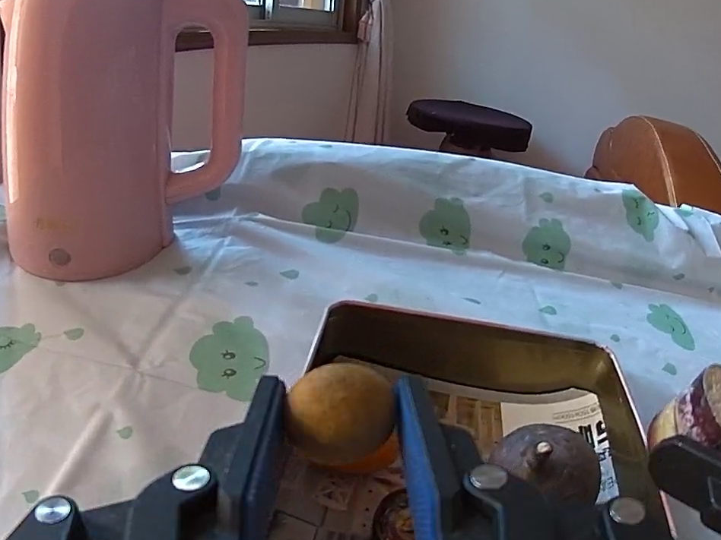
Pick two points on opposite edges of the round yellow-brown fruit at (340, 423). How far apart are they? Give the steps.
Physical size ≈ 2.7 cm
Edge pixels: (340, 361), (340, 470)
Size in the image = 470 - 361 = 109 px
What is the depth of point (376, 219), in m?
0.387
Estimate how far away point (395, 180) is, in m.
0.394
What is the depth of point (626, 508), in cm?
6.3
